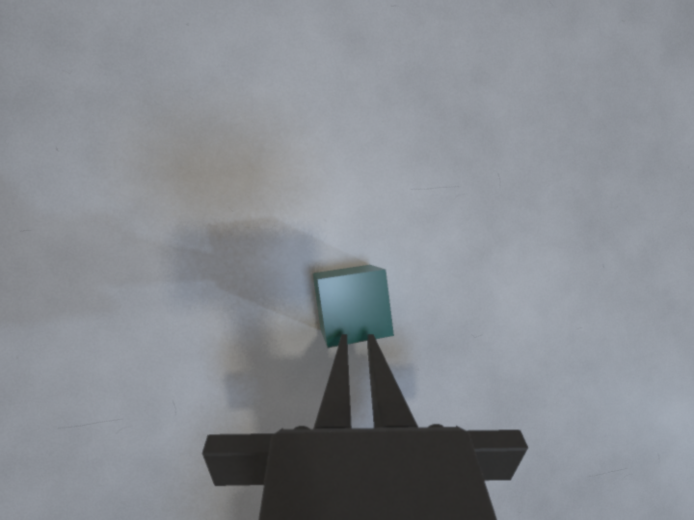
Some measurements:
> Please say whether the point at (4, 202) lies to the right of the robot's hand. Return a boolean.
False
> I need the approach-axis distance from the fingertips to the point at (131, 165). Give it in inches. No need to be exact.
2 in.
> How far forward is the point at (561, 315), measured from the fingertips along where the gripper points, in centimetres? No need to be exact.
4 cm.
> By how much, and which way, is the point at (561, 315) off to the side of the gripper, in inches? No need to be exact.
4 in to the right.
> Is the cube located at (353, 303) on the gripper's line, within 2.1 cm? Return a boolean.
True
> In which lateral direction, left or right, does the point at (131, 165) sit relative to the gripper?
Left.
